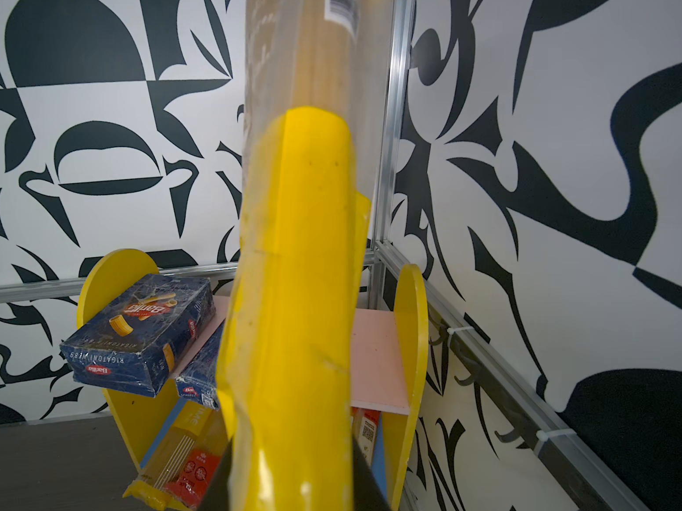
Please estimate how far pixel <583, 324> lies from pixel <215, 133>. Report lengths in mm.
631
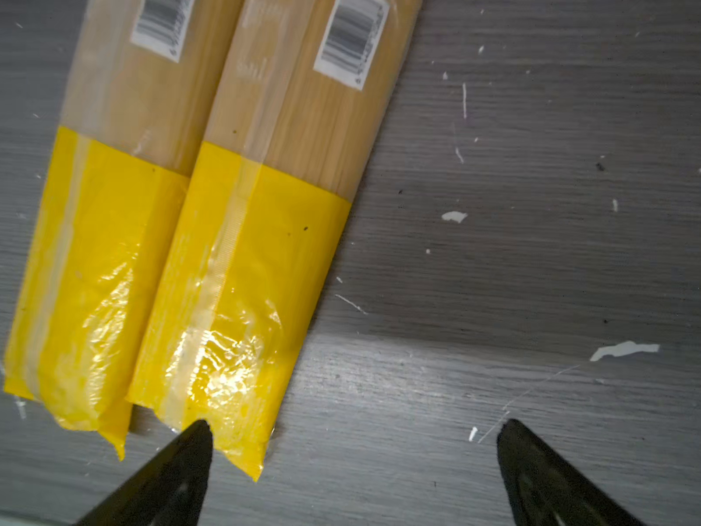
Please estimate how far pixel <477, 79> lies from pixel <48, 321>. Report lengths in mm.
259
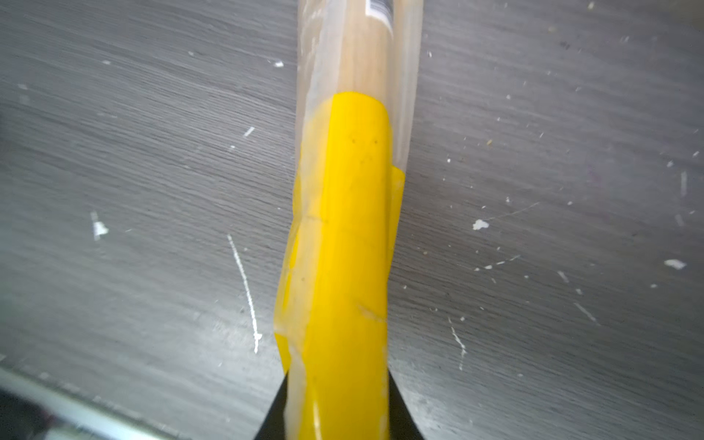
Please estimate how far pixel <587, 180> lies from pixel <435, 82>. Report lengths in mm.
130
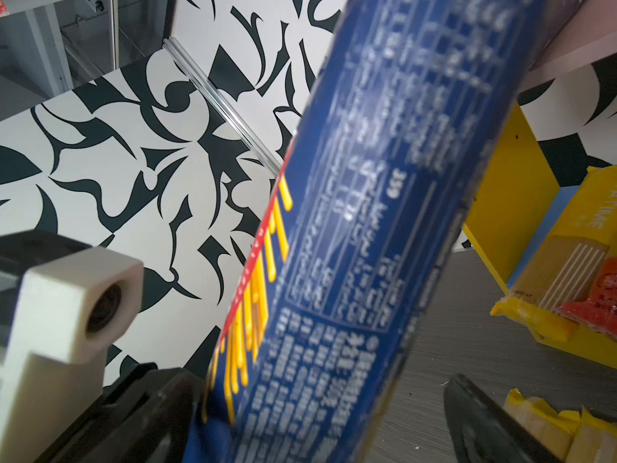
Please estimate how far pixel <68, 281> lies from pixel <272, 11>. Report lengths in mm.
696
